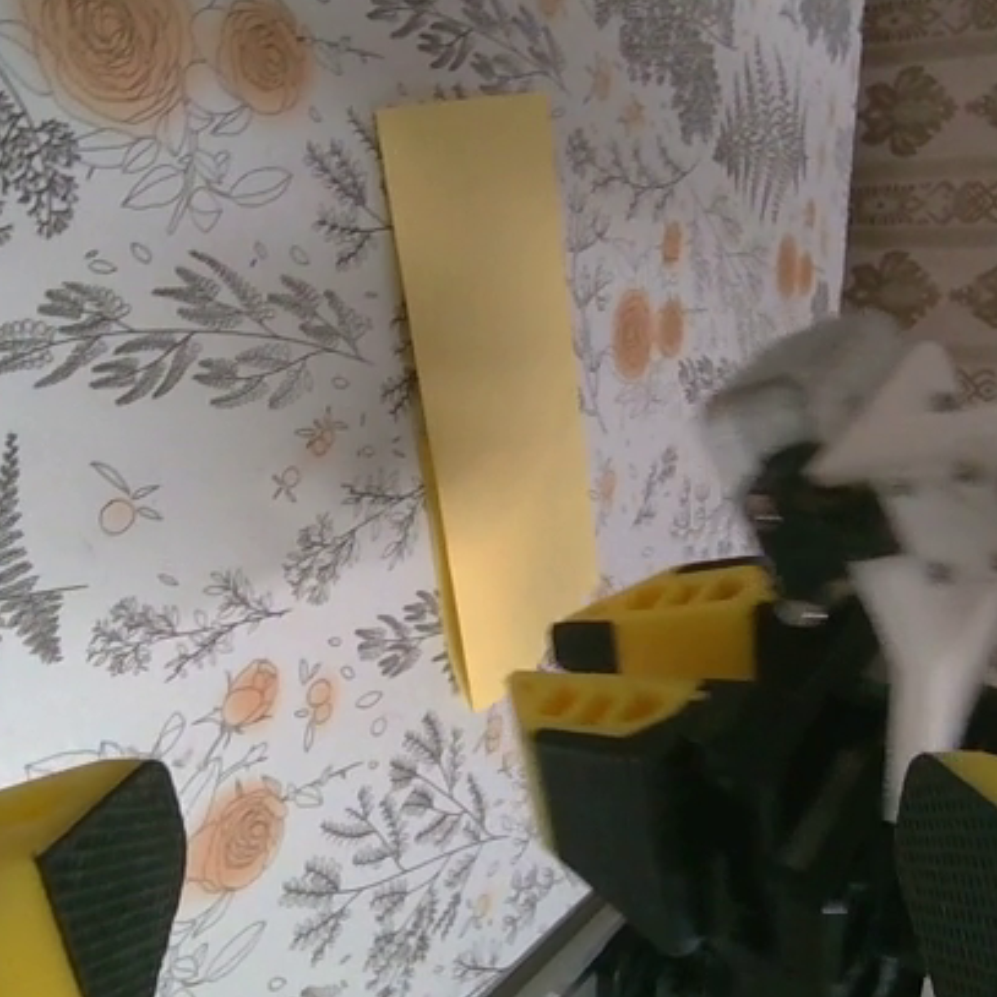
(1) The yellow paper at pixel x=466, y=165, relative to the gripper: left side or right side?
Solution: left
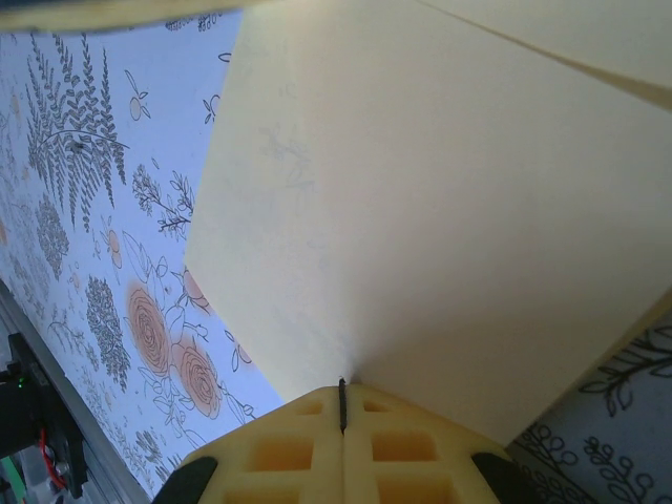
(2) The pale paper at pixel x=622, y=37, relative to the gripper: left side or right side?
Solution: right
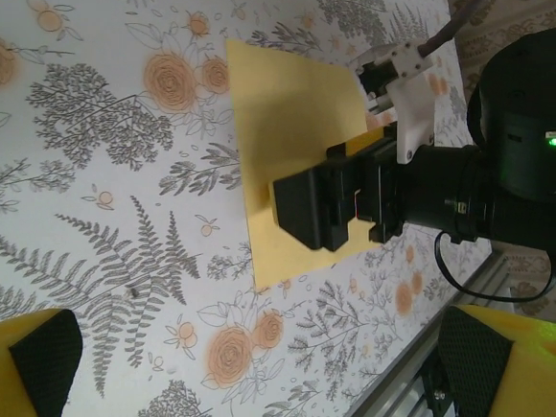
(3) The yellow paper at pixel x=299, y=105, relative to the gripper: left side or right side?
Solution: right
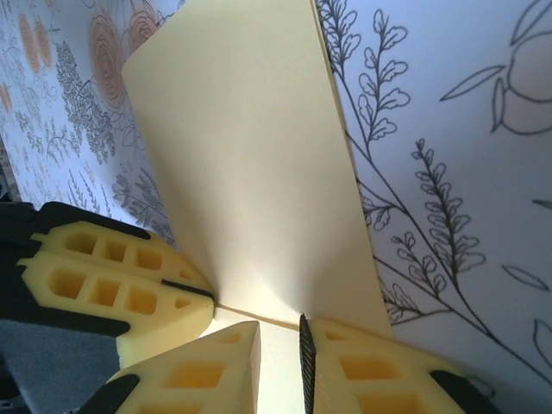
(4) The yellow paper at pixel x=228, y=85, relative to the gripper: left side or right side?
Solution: left
